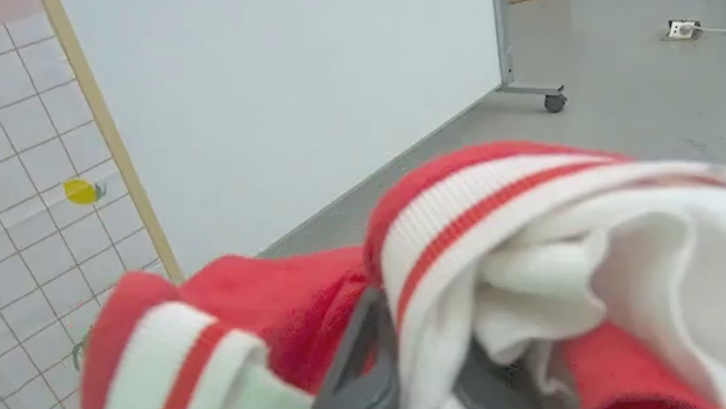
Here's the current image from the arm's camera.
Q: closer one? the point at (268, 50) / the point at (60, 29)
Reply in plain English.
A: In the comparison between the point at (268, 50) and the point at (60, 29), the closer to the camera is the point at (60, 29).
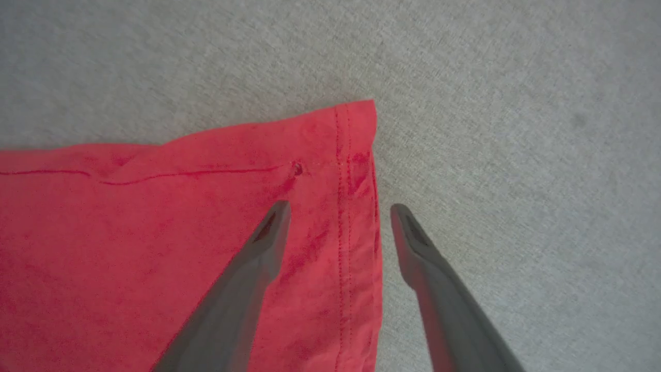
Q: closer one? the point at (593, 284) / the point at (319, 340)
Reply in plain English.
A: In the comparison between the point at (593, 284) and the point at (319, 340), the closer to the camera is the point at (319, 340).
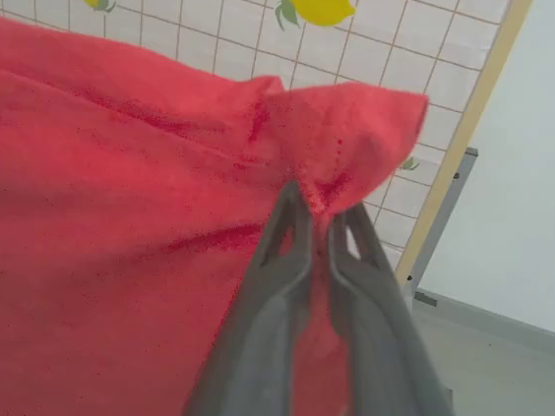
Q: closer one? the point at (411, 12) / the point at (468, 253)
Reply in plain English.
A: In the comparison between the point at (411, 12) and the point at (468, 253), the closer to the camera is the point at (411, 12).
